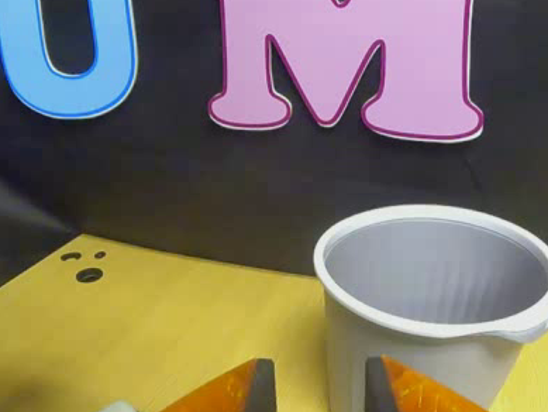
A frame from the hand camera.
**What is the depth separation between the spot at x=520, y=250 and the spot at x=452, y=79, the farther of the two?
a) 5.4 centimeters
b) 26.0 centimeters
c) 11.9 centimeters**
c

**What is the depth separation between the spot at x=537, y=383 and the wooden bench seen at x=200, y=329, the farther of the two?
a) 10.6 centimeters
b) 16.8 centimeters
c) 26.6 centimeters**
b

**What is the depth separation between the spot at x=13, y=368 and the spot at x=52, y=75, the farther of the two?
a) 19.9 centimeters
b) 10.9 centimeters**
b

**What is the depth separation between the spot at x=255, y=216 and the spot at x=135, y=243, the farther of the two?
a) 12.5 centimeters
b) 35.2 centimeters
c) 21.0 centimeters
d) 7.4 centimeters**
a

